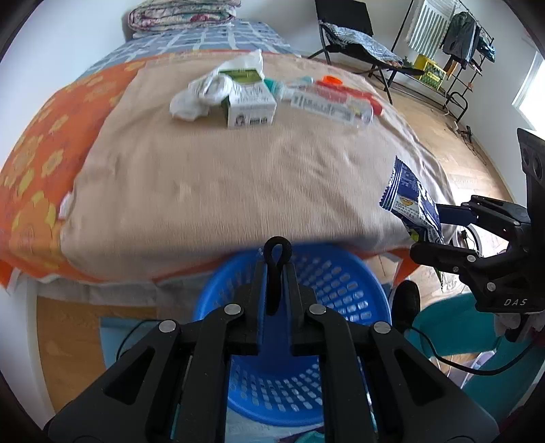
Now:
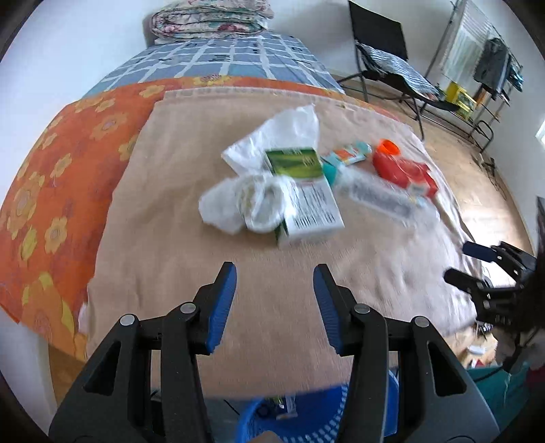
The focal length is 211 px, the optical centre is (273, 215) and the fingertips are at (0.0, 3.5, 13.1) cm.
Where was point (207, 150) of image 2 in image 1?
[179, 86]
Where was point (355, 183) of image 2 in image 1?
[296, 95]
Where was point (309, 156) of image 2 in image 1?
[252, 73]
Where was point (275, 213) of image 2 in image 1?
[219, 90]
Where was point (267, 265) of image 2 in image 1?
[218, 136]
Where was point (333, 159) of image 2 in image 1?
[275, 79]
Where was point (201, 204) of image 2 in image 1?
[171, 102]
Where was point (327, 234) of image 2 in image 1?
[266, 115]
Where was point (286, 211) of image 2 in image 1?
[230, 95]
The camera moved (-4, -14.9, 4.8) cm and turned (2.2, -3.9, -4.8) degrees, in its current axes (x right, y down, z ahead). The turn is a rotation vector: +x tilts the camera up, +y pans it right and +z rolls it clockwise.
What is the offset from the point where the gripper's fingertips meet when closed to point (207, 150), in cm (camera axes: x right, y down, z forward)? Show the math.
Same point in image 1: (179, 86)
Lens distortion: too large to triangulate
Depth by eye ≈ 28.6 cm
Right of the camera ≈ -9.5 cm
Down from the camera ≈ -9.5 cm
From the fingertips = (right, down, depth) − fingertips = (-9.5, -9.5, 28.6) − (0.0, 3.5, 13.1) = (-9.5, -13.0, 15.5) cm
Between the fingers? no
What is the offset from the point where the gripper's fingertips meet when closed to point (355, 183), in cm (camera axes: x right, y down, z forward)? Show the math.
Same point in image 1: (296, 95)
Lens distortion: too large to triangulate
Depth by eye ≈ 28.8 cm
Right of the camera ≈ 12.0 cm
Down from the camera ≈ -4.6 cm
From the fingertips = (right, down, depth) − fingertips = (12.0, -4.6, 28.8) − (0.0, 3.5, 13.1) = (12.0, -8.1, 15.7) cm
Between the fingers? no
